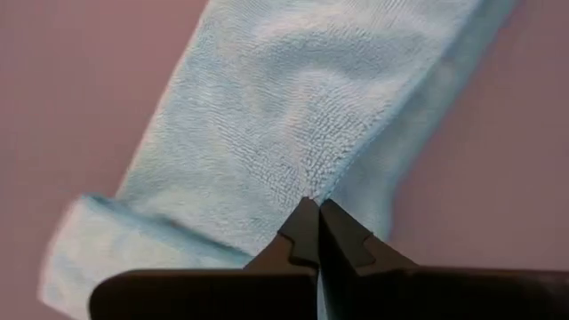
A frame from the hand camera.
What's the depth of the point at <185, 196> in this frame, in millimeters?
The camera is 164mm from the point at <185, 196>.
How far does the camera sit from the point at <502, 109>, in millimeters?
Looks like 139mm.
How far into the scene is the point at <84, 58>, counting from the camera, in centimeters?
23.4cm from the camera.
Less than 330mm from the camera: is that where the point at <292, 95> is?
yes
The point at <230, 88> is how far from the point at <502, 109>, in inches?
Straight line: 5.5in.
